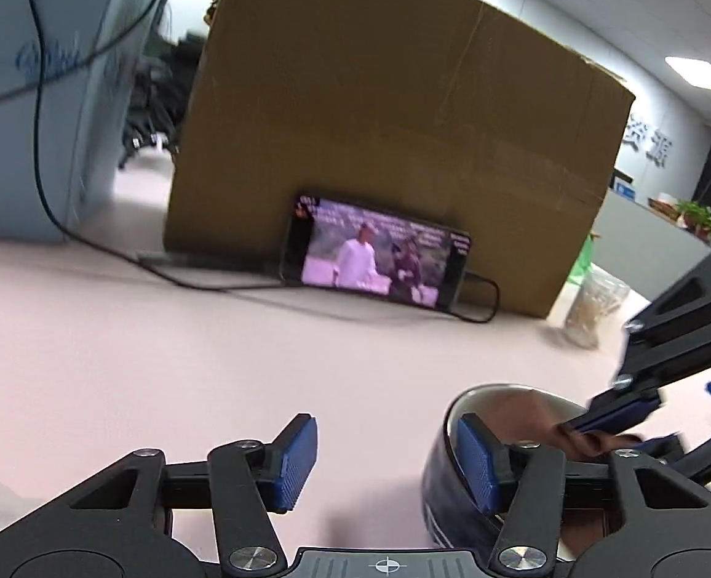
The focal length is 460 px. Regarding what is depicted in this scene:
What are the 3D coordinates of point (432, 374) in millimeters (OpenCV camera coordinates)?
(52, 58, 305)

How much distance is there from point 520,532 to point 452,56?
1.226 ft

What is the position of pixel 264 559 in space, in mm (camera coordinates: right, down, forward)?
(-14, 40, 59)

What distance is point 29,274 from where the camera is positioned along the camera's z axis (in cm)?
26.2

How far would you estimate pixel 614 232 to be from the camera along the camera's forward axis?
314.4 centimetres

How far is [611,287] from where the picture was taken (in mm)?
435

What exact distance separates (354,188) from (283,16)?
155mm

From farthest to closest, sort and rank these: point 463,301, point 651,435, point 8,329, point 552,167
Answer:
point 463,301
point 552,167
point 651,435
point 8,329

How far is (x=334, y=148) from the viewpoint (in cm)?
35.9

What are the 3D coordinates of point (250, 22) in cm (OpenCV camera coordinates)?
(-8.2, -20.1, 30.0)

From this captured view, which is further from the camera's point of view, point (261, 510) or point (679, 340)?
point (679, 340)

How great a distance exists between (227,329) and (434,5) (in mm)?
300

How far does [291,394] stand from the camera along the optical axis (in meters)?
0.240

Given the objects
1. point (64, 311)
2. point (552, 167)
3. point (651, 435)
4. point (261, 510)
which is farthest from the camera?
point (552, 167)

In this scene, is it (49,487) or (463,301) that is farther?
(463,301)

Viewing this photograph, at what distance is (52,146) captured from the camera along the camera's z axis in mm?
275

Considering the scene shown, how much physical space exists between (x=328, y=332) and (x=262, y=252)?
0.109m

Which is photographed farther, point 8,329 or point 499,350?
point 499,350

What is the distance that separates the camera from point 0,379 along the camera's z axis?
0.559 feet

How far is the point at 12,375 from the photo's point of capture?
0.176 metres

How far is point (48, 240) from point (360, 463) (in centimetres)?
29.2

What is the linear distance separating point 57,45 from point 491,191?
0.386 meters

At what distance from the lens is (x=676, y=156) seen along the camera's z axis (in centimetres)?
447.6
